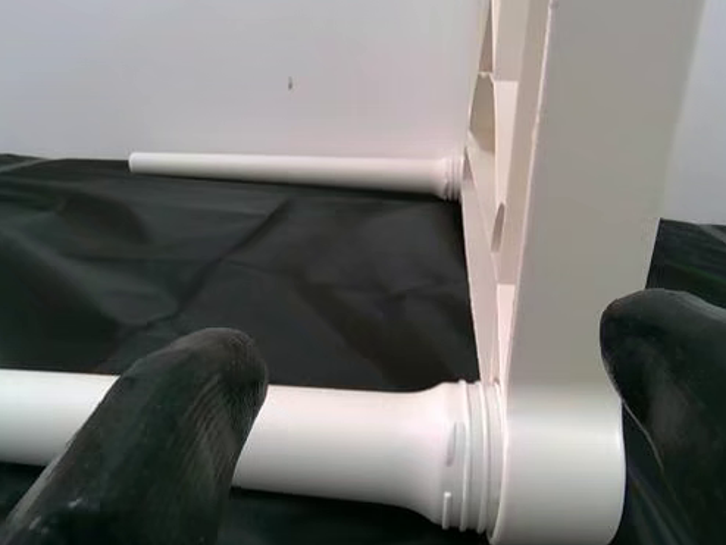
The camera sees pixel (688, 241) at a depth of 54.0 cm.
Measured point to point, pixel (365, 178) and pixel (152, 501) are 53.2 cm apart.
The distance from the camera to pixel (328, 3) comes out to 59.4 cm.
